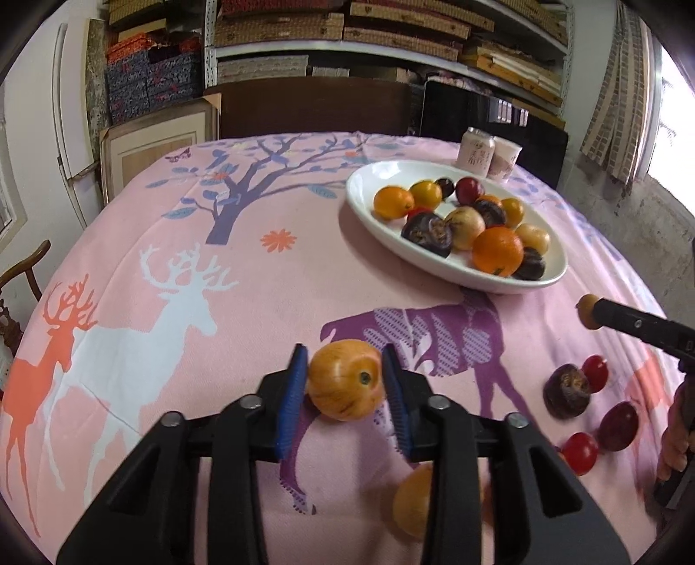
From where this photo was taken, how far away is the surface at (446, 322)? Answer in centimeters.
~18.6 centimeters

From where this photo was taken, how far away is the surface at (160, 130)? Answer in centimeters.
~80.2 centimeters

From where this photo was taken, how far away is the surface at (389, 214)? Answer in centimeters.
~24.8 centimeters

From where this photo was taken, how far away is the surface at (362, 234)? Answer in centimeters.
~25.5 centimeters

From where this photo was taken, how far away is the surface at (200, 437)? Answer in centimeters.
~6.5 centimeters

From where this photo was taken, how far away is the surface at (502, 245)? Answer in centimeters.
~18.6 centimeters

